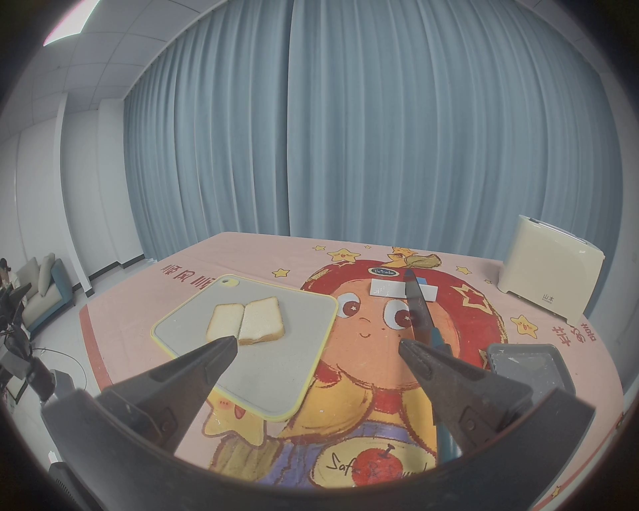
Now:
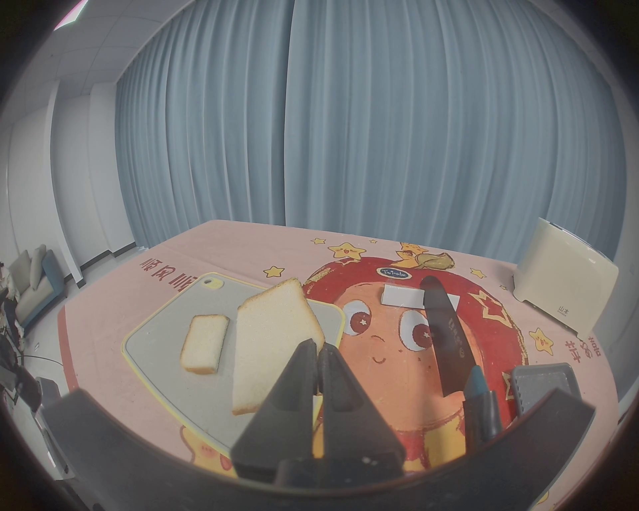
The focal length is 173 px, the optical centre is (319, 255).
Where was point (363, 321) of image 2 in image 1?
[354, 308]
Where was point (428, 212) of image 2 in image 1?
[424, 219]
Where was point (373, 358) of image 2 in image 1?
[360, 334]
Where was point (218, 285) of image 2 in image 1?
[234, 284]
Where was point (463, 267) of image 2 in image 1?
[450, 265]
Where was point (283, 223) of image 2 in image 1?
[287, 233]
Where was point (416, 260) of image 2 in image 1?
[405, 261]
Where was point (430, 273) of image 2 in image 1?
[416, 271]
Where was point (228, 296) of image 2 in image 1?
[244, 291]
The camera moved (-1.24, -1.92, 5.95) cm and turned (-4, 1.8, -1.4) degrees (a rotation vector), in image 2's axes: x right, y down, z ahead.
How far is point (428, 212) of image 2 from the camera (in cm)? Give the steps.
Same point in image 1: (424, 219)
Lens distortion: too large to triangulate
Depth ≈ 77.7 cm
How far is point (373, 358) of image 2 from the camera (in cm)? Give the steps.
Same point in image 1: (360, 334)
Lens distortion: too large to triangulate
Depth ≈ 16.2 cm
